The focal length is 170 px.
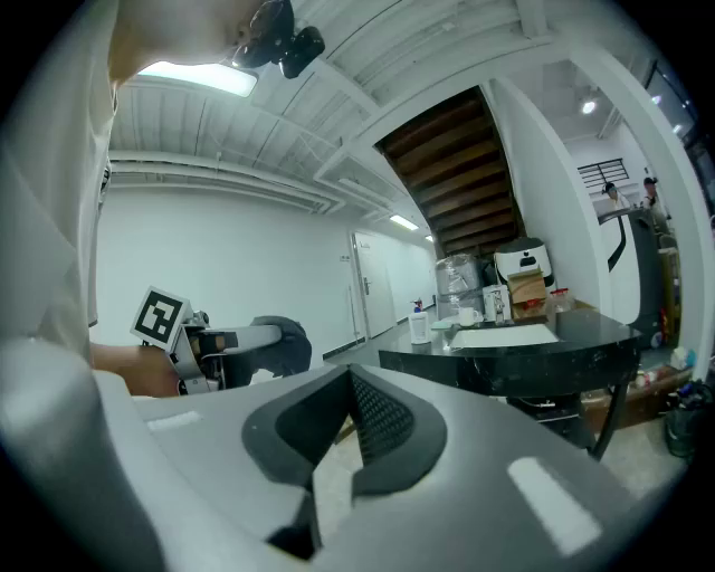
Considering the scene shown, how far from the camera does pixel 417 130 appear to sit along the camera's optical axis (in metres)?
1.376

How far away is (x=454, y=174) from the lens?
5.682ft

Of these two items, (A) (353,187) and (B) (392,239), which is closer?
(A) (353,187)

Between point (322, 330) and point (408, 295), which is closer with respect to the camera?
point (322, 330)

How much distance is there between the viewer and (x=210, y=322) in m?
1.411

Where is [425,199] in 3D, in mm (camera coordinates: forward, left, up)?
(2087, -990, 1123)

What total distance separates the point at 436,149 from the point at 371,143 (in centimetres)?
72.6

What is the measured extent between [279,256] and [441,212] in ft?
7.610

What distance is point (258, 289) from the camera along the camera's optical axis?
6.054 feet

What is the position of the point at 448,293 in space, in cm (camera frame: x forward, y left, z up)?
(183.0, -112.5, -14.5)

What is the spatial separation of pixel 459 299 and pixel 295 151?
261.4 centimetres

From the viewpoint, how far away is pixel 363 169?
2.211 meters

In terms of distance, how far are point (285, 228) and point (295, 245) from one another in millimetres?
278

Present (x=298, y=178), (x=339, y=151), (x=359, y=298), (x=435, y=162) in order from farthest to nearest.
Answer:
1. (x=359, y=298)
2. (x=298, y=178)
3. (x=435, y=162)
4. (x=339, y=151)

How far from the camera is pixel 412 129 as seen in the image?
140.3cm

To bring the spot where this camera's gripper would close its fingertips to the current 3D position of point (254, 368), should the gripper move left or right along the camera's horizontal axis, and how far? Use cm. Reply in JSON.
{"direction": "left", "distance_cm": 12.5}

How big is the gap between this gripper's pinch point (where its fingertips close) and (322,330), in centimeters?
236.8

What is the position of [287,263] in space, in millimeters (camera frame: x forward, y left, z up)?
(2175, 877, 241)

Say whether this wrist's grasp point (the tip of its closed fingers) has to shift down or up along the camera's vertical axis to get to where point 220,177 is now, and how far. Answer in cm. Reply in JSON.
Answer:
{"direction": "up", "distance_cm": 118.5}

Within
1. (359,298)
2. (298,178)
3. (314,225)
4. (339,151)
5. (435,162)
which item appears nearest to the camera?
(339,151)

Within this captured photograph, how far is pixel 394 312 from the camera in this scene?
12.063 feet

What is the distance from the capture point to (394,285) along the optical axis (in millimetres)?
3894

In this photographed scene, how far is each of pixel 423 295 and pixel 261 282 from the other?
4567 mm

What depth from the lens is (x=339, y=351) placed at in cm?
245.9

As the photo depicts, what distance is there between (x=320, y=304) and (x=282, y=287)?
607 millimetres

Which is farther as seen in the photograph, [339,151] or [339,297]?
[339,297]

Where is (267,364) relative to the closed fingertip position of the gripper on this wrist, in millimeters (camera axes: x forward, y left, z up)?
(90, 106, -58)
